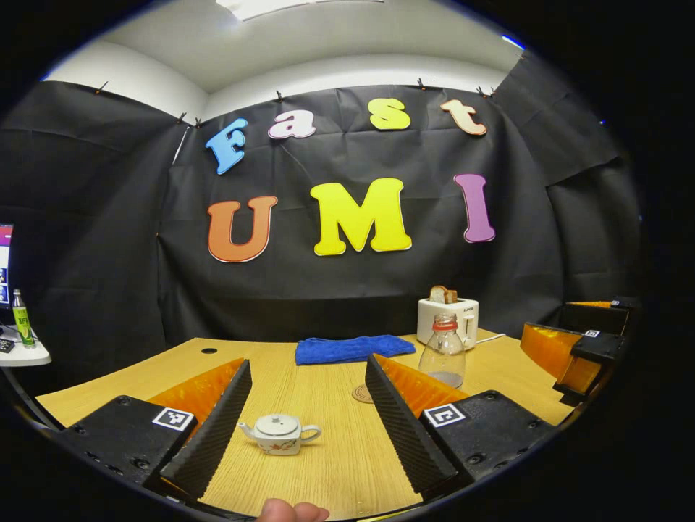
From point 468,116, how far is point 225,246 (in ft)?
4.209

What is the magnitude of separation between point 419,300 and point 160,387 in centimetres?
78.9

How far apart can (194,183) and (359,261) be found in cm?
86.7

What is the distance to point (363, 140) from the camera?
2.765 feet

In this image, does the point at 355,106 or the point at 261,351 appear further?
the point at 355,106

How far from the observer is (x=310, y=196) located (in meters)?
0.824

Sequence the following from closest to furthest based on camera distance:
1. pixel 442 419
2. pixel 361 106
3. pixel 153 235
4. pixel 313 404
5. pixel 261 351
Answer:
pixel 442 419 < pixel 313 404 < pixel 261 351 < pixel 153 235 < pixel 361 106

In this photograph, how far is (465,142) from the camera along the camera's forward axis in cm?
76.9

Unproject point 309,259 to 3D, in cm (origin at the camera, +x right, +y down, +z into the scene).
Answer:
(-13.0, -0.7, 77.9)

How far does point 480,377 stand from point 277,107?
1.477 metres

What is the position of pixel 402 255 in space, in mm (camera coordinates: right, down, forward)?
(187, -21, 764)

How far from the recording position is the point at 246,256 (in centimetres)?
78.3

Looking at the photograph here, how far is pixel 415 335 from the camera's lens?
0.740 m

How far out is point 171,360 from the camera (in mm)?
429

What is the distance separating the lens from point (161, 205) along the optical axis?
774mm

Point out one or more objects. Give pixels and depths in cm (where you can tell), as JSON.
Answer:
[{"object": "round brown coaster", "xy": [363, 394], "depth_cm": 38.3}, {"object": "light wooden table", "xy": [312, 377], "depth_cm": 46.7}, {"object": "folded blue towel", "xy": [352, 349], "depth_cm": 61.3}, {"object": "small white ceramic teapot", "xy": [279, 433]}, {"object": "red neck ring", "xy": [445, 326]}]

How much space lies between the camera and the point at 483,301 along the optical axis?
73.3cm

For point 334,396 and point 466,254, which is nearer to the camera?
point 334,396
